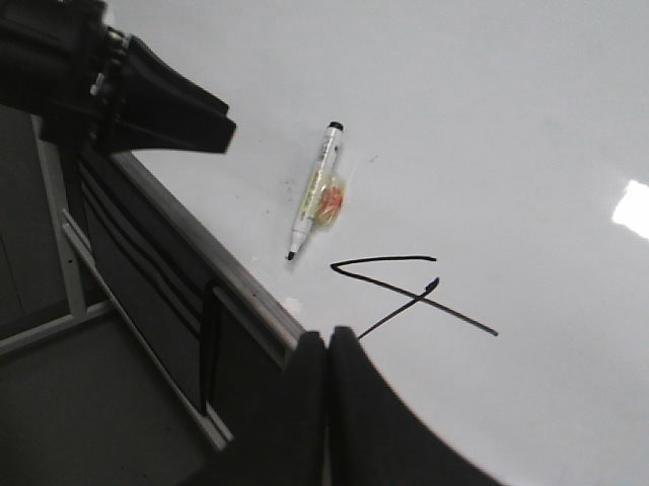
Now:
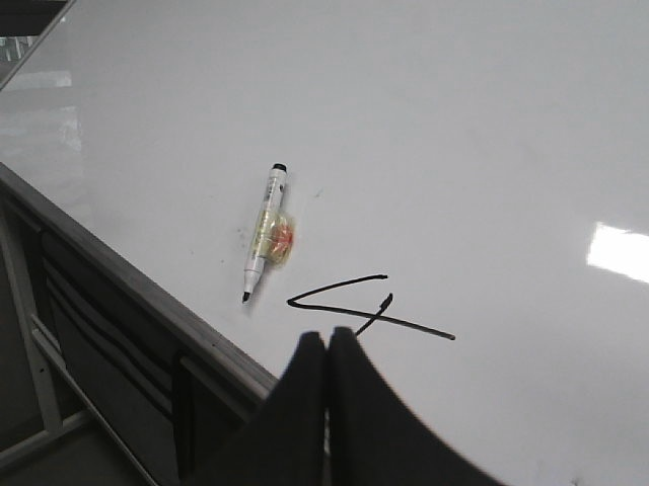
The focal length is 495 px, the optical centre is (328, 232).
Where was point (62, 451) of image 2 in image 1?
[85, 334]
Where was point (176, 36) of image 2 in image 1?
out of view
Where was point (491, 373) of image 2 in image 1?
[528, 375]
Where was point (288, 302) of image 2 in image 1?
[331, 266]
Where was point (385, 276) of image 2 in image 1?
[434, 259]
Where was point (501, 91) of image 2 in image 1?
[590, 76]
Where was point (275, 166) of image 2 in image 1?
[332, 124]
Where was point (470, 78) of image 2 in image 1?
[557, 54]
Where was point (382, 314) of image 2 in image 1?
[426, 297]
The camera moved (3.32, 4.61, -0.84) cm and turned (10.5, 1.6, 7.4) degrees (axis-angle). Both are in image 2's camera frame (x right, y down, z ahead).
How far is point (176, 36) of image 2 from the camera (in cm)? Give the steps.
In image 1: out of view, so can't triangulate
Depth by eye ~ 66.9 cm
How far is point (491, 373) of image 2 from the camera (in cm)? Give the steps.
In image 1: (528, 375)
Lens distortion: small
Corrected for the turn = (528, 375) rotated by (-10.5, -1.6, -7.4) degrees = (549, 449)
Disparity in y = 449 - 373 = 76 px
Pixels from centre = 449 - 232 = 217 px
Depth = (focal length * move down - pixels from centre * move ahead) / disparity = (495 * 4.61 - 217 * (-0.84)) / 76 = (2281.95 - (-182.28)) / 76 = 2464.23 / 76 = 32.4 cm
